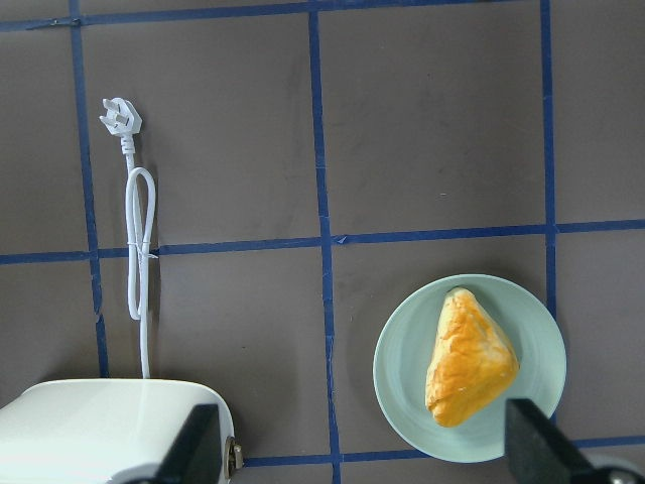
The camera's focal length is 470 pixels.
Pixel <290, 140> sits 48.1 centimetres from the camera.
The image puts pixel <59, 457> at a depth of 35.2 centimetres.
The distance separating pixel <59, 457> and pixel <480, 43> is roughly 52.6 centimetres.
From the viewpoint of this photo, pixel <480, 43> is 47.3 centimetres away.
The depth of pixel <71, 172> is 48.5 centimetres.
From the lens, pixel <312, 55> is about 47.4 centimetres away.
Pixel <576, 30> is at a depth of 47.3 centimetres.
